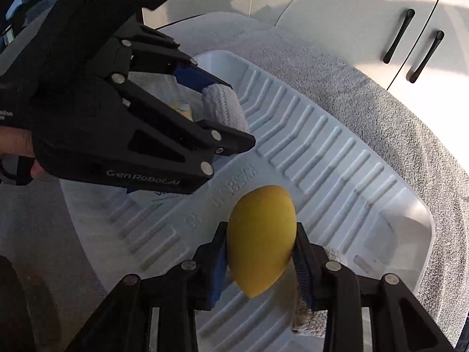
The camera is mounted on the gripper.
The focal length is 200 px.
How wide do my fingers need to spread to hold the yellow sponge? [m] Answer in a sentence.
The yellow sponge is roughly 0.034 m across.
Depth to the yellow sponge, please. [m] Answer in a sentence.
From the lens, the yellow sponge is about 0.094 m away.
